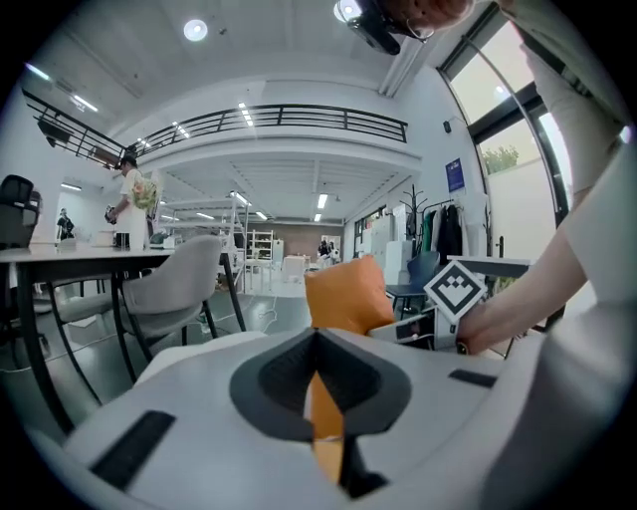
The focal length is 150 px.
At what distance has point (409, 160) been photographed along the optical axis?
2.251 meters

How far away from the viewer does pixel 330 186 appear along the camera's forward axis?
13.051ft

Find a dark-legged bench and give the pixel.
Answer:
[60, 261]

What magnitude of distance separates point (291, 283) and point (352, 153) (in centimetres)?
376.5

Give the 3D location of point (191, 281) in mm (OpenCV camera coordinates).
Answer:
(-482, 102, 470)

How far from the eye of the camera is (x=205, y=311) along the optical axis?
763 millimetres

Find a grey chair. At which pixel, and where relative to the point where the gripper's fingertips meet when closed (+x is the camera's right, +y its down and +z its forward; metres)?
[178, 284], offset (-0.509, 0.054, 0.311)

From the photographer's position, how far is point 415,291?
128.0 centimetres

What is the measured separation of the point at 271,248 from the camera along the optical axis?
18.254 ft

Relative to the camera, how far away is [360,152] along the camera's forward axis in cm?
218.5

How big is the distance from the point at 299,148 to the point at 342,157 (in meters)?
0.732

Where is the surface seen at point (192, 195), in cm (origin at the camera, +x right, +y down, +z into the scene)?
(-417.6, -196.0, 396.0)

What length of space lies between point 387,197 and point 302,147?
2564 millimetres

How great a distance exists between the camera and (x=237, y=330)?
117.6 cm

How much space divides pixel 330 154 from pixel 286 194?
2699mm

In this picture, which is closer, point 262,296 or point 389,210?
point 262,296

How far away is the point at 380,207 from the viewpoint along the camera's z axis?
423.4cm

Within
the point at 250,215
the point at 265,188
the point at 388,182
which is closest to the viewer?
the point at 388,182

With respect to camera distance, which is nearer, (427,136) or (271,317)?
(271,317)
